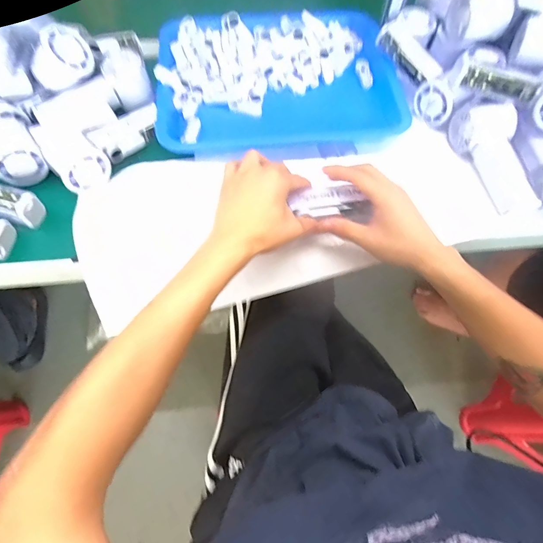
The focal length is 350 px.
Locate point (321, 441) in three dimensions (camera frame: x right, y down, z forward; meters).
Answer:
(0.059, 0.198, 0.406)

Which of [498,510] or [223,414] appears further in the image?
[223,414]

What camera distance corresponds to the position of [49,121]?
16.99 inches

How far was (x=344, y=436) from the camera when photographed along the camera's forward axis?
0.41 meters

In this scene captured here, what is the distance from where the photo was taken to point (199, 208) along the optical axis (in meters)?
0.46

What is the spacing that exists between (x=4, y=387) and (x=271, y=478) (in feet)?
3.27

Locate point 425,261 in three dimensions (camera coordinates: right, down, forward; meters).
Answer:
(0.152, -0.010, 0.342)

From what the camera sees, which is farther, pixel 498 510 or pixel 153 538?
pixel 153 538

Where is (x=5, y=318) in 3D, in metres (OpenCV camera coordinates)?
(-0.709, 0.124, 0.923)

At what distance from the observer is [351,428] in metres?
0.41

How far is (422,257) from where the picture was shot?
341 mm

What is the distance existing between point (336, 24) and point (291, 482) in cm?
63.2

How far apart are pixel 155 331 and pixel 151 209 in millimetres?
224

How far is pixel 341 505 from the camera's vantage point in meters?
0.35

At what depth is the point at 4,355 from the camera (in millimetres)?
954

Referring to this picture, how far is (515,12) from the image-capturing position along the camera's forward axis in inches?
16.54

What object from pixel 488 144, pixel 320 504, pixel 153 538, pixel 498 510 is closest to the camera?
pixel 498 510

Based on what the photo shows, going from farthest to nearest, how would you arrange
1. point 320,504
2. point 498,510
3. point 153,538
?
point 153,538, point 320,504, point 498,510

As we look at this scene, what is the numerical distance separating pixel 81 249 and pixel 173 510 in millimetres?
846

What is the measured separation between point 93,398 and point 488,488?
34.7 cm

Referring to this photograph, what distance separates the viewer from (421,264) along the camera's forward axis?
345 millimetres

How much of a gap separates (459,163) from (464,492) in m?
0.39

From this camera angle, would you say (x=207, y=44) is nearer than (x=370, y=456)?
No
